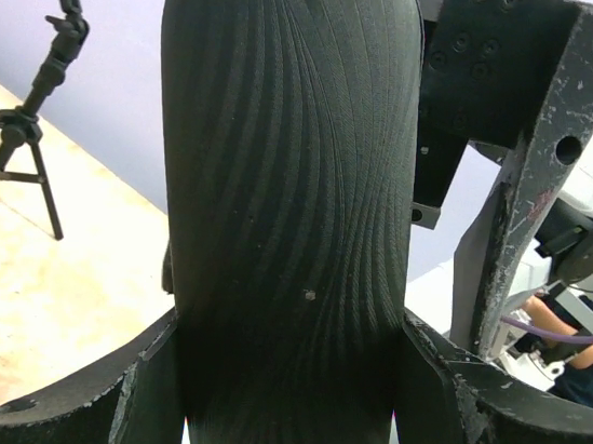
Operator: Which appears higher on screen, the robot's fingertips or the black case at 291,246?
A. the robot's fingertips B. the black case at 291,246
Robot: B
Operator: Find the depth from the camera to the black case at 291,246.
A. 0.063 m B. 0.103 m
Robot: B
